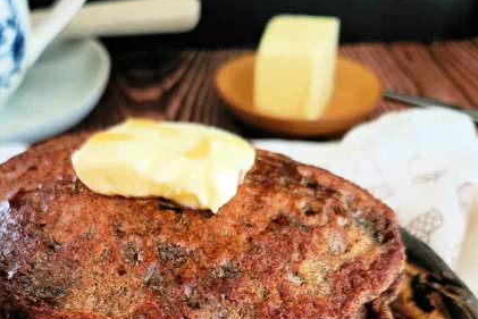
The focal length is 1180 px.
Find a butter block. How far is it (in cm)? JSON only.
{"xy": [166, 162], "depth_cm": 32.6}
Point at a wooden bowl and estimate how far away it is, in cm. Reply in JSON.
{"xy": [333, 118], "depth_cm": 51.2}
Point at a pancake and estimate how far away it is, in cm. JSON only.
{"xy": [175, 255], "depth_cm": 31.8}
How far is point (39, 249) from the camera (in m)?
0.33
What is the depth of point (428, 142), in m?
0.46
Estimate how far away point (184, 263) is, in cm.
31.6
